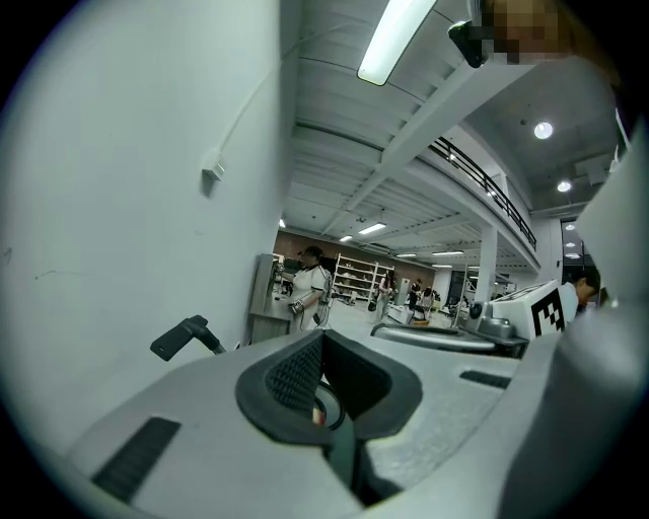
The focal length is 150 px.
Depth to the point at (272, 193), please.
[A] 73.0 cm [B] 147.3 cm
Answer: B
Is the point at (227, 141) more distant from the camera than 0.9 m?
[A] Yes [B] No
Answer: B
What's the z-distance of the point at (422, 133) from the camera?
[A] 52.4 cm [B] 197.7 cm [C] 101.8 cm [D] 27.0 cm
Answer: C
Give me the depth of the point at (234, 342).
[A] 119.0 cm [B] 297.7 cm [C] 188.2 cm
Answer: A
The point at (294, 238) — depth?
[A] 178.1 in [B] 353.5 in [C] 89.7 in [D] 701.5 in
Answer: A
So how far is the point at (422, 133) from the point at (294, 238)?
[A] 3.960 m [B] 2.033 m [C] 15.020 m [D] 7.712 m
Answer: A
